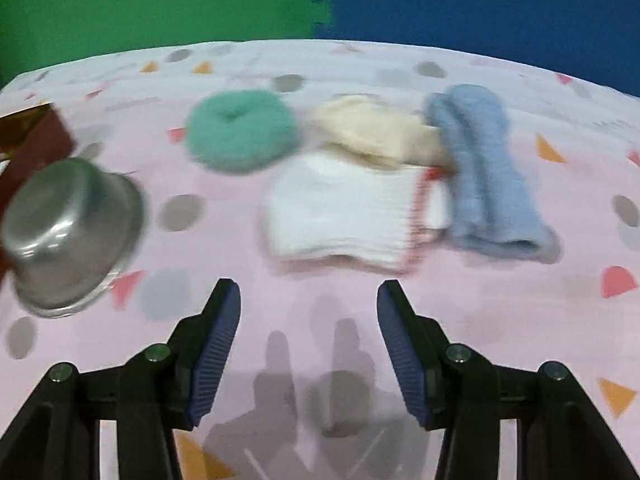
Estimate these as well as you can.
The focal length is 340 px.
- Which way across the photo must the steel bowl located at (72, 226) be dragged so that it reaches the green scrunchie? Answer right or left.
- Right.
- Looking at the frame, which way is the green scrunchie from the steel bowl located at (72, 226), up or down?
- Up.
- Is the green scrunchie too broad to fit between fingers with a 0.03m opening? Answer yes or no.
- Yes.
